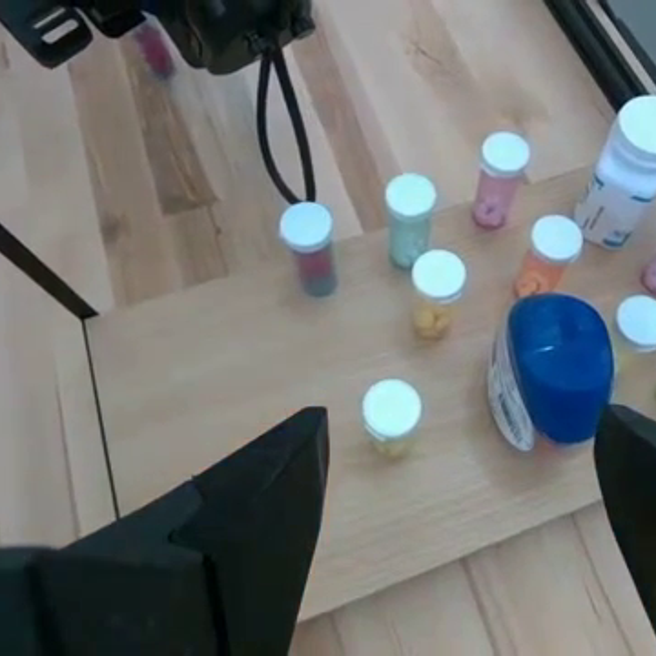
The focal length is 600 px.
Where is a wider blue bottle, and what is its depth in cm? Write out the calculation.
Position in the image: (551, 372)
Edge pixels: (551, 294), (551, 440)
Size in the image = 440 - 294 = 146 px
Real size: about 6.3 cm
Depth = focal length * real size / size in the image = 600 * 6.3 / 146 = 25.9 cm
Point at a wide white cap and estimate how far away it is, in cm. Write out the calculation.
Position in the image: (392, 403)
Edge pixels: (392, 379), (392, 438)
Size in the image = 438 - 379 = 59 px
Real size: about 2.6 cm
Depth = focal length * real size / size in the image = 600 * 2.6 / 59 = 26.4 cm
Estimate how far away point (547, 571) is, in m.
0.338
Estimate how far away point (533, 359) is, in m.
0.248
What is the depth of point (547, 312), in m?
0.254
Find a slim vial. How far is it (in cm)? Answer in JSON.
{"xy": [307, 221], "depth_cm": 30.3}
